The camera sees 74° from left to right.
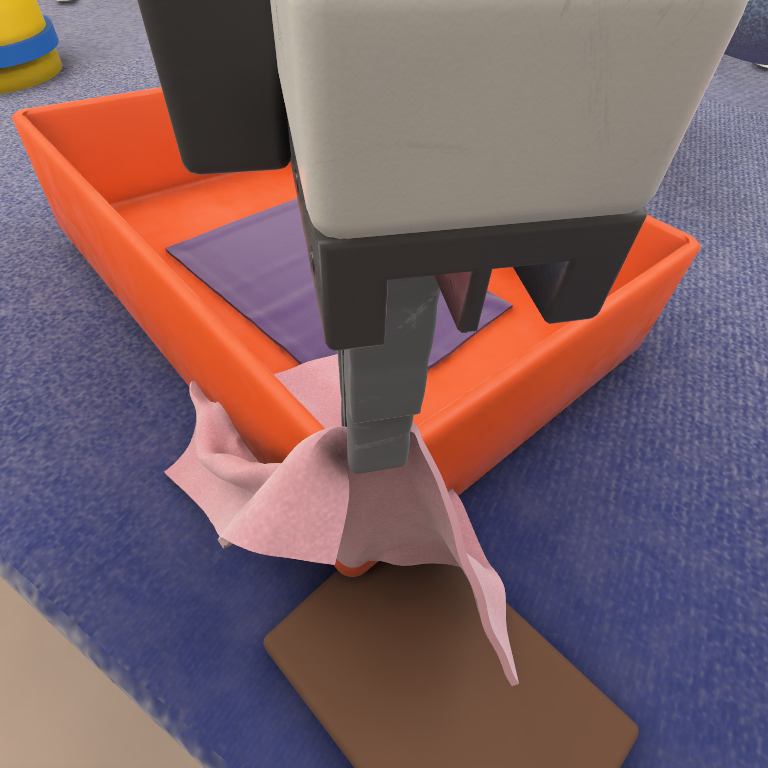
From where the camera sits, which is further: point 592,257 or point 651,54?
point 592,257

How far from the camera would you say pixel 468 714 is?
333mm

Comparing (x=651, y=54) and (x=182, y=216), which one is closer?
(x=651, y=54)

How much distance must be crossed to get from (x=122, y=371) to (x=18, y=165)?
1.744 feet

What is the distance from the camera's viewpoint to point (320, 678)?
0.34 metres

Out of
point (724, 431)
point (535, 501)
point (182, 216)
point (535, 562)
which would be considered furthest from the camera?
point (182, 216)

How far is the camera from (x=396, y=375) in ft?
0.52

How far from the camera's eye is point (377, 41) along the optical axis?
0.153 feet

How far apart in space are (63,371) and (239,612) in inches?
13.25

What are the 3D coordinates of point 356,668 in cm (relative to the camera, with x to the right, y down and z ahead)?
(-1.9, 19.6, 34.8)

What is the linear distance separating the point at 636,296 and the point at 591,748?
1.106 feet

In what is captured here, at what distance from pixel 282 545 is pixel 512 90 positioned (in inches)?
7.27

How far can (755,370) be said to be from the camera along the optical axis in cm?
58.4

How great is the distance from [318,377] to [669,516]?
35.1cm

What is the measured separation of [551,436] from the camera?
1.685ft

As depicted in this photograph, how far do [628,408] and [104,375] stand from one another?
0.56 meters

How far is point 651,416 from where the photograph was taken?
1.755ft

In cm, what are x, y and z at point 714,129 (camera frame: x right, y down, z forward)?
(66.1, -50.9, 100.8)

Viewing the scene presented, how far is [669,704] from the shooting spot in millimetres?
366

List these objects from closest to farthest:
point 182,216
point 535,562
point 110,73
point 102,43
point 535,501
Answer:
1. point 535,562
2. point 535,501
3. point 182,216
4. point 110,73
5. point 102,43

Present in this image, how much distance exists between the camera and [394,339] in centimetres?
14.5

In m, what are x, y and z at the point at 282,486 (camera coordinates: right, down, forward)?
(-0.041, 0.041, 0.203)
